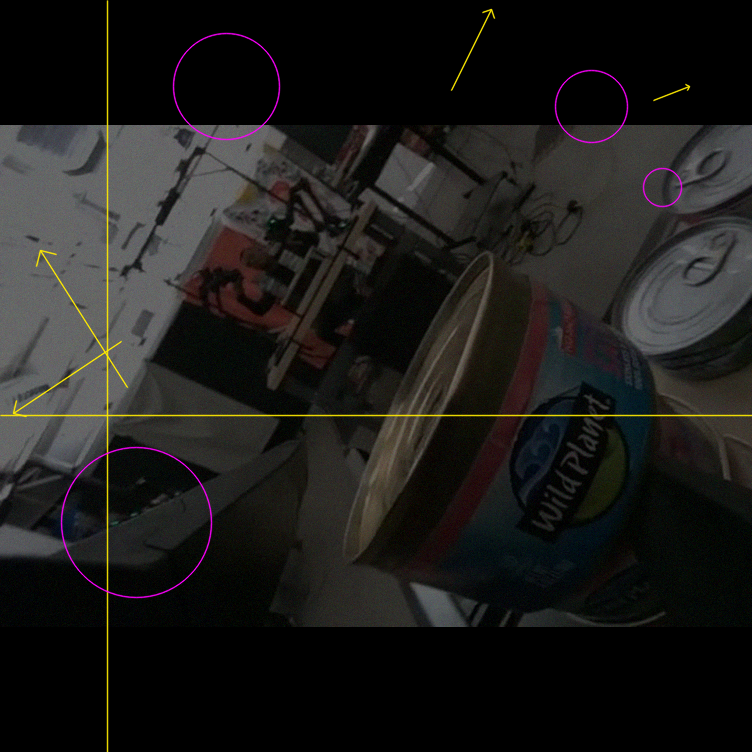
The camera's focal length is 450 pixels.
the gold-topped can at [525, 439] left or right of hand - Right.
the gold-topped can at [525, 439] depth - 88 mm.
